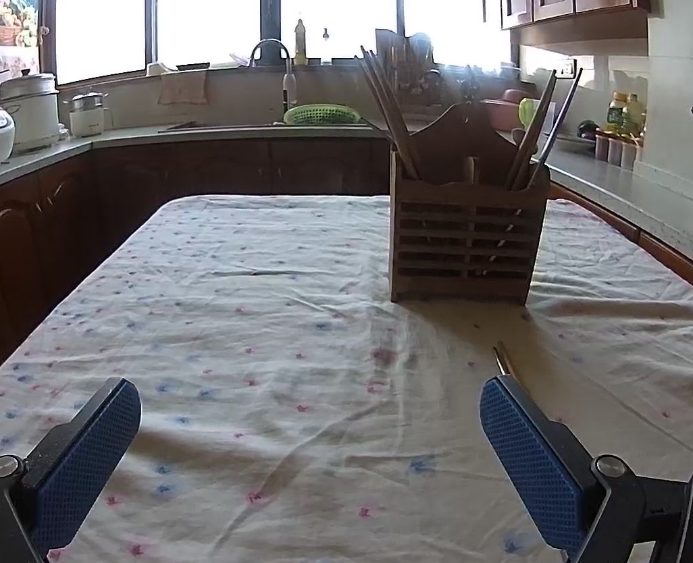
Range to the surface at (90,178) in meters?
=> 1.34
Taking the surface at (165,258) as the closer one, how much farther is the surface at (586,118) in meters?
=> 0.93
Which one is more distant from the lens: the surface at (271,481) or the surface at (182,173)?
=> surface at (182,173)
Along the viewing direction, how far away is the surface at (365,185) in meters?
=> 1.45
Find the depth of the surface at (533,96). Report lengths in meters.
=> 1.80
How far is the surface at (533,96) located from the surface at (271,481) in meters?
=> 2.13
